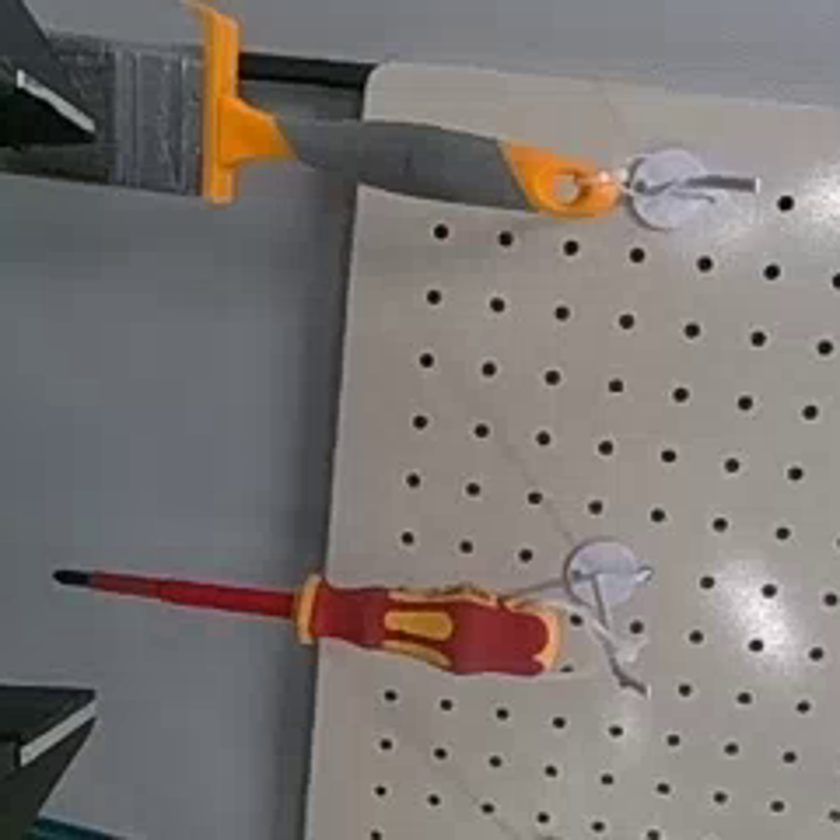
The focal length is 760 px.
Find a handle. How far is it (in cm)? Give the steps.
Position in the image: (474, 631)
Edges: (299, 622), (557, 634)
Size in the image = sqrt((557 - 299)^2 + (634 - 622)^2) = 258 px
Real size: about 9.6 cm
Distance from the camera = focal length * real size / size in the image = 760 * 9.6 / 258 = 28.3 cm
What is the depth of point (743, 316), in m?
0.330
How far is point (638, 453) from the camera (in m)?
0.348
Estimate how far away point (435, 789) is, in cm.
39.9
